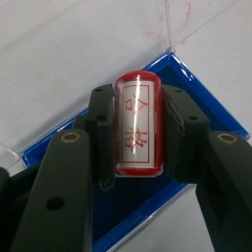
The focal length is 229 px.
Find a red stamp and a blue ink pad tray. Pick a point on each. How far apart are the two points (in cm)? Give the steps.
Red stamp: pixel (138, 126), depth ~ 10.1 cm
Blue ink pad tray: pixel (213, 112), depth ~ 15.9 cm
Difference in the image plane ~ 5.8 cm
Depth difference = 15.9 - 10.1 = 5.8 cm
Straight-line distance = sqrt(difference in the image plane**2 + depth difference**2) = sqrt(5.8**2 + 5.8**2) = 8.2 cm
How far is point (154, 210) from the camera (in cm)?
14.3
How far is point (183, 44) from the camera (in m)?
0.19
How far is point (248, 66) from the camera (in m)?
0.18
